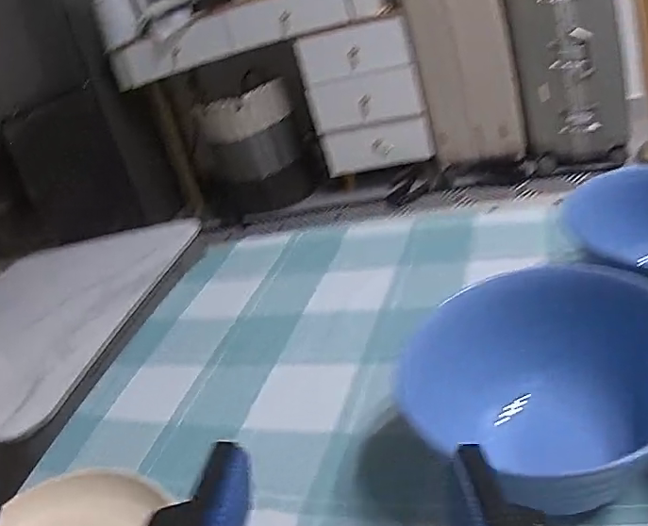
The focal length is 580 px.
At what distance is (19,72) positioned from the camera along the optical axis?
1.88 metres

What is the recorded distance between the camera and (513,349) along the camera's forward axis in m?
0.34

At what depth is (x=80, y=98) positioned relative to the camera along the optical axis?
1.89 meters

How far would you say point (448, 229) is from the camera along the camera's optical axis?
59.9 centimetres

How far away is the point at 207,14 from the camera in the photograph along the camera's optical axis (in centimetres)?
170.5

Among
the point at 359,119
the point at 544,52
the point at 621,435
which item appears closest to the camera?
the point at 621,435

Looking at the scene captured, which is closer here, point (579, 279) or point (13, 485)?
point (579, 279)

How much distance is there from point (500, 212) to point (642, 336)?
0.32 metres

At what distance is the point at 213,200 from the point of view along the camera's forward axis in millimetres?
2165

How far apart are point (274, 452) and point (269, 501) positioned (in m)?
0.04

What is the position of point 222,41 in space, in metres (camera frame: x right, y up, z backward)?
(-0.326, 0.709, -1.737)

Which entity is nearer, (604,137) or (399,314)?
(399,314)

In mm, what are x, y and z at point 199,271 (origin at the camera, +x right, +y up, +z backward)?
(-148, -9, -680)

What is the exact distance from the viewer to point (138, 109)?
2.06m

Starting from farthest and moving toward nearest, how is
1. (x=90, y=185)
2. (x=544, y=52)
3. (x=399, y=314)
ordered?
(x=90, y=185) > (x=544, y=52) > (x=399, y=314)

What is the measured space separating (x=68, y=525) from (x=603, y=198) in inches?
18.62

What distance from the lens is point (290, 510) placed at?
334 millimetres

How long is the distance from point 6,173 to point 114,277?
1.63m

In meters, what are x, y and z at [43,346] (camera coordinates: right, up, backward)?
(-0.442, -0.123, -0.829)

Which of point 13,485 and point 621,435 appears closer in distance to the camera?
point 621,435

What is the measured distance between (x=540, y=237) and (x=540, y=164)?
1279 millimetres

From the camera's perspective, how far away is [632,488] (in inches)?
10.75

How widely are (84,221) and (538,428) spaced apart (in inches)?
85.12
